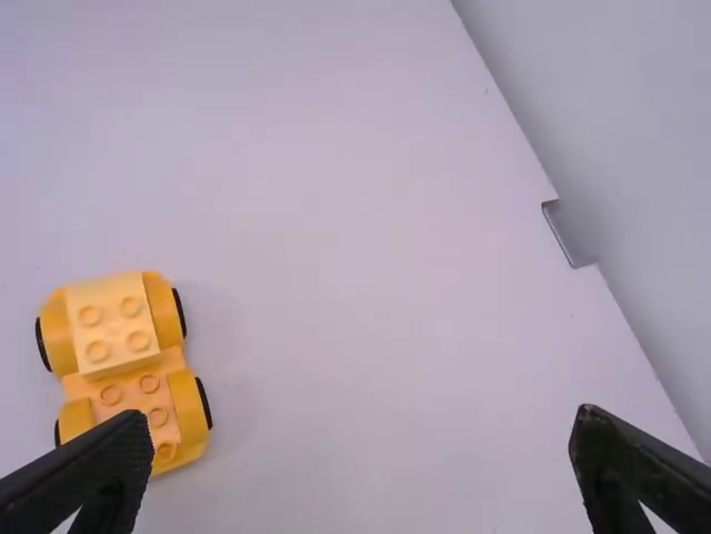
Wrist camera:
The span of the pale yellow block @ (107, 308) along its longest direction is 4.4 cm.
